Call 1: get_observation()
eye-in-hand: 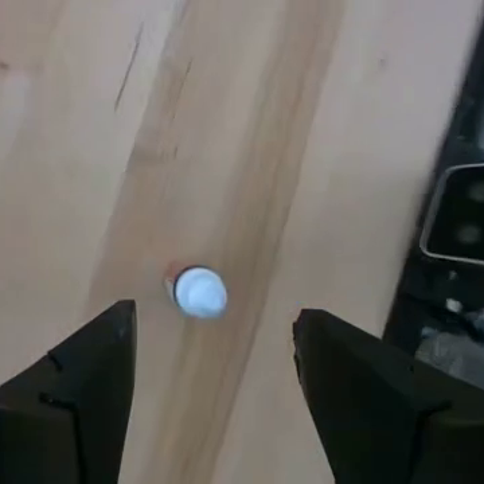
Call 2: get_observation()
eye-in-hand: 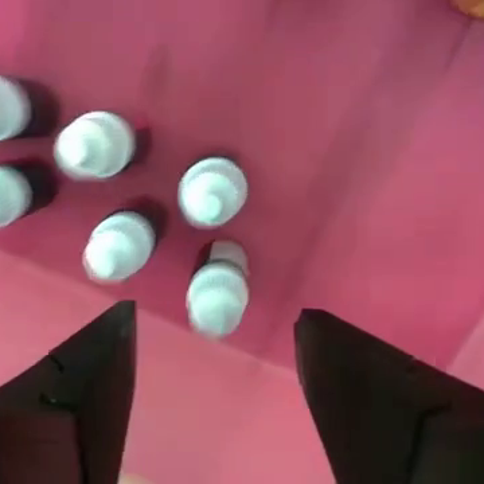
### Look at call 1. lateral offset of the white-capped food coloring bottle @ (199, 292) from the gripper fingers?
left by 3 millimetres

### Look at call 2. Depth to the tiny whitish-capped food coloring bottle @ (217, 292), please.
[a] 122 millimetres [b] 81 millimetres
[a]

